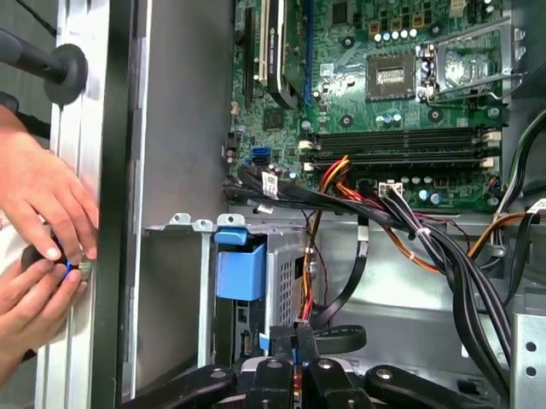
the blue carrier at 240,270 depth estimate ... 189 mm.
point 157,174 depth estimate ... 251 mm.
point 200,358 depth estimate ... 198 mm.
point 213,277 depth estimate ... 201 mm.
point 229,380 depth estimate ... 103 mm.
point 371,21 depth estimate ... 306 mm.
